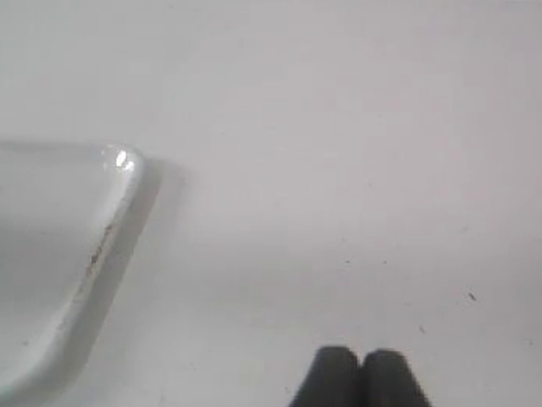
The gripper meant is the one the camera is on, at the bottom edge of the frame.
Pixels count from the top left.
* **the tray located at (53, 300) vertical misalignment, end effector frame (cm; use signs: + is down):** 9.5
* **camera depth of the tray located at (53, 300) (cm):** 35.5
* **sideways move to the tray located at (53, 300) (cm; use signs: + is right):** -13.8
